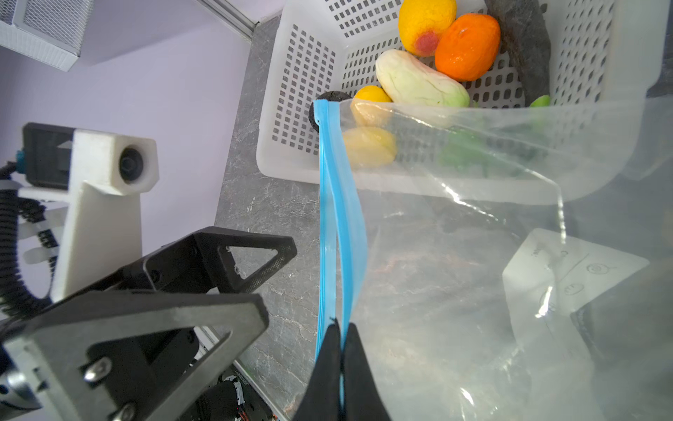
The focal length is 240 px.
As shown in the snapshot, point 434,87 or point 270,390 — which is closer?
point 434,87

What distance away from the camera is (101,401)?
92mm

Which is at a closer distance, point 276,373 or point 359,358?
point 359,358

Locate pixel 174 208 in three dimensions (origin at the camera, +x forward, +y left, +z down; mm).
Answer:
(602, 424, 16)

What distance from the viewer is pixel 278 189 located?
0.465m

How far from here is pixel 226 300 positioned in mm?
103

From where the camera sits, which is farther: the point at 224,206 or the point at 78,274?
the point at 224,206

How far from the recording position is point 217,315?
0.100 metres

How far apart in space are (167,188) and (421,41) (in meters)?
0.626

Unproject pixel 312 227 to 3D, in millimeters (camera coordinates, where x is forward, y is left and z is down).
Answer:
(394, 46, 39)

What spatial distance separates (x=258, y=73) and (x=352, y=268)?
0.629 metres

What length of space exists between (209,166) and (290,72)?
41.1 centimetres

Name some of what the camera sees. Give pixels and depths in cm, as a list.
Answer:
- light-blue zipper (338, 218): 10.2 cm

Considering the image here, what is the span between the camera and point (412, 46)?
0.272m

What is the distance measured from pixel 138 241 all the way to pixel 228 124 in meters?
0.602

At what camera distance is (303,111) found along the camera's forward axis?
0.378 meters

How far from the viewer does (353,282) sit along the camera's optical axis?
0.298 ft

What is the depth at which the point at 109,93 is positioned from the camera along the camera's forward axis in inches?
19.31
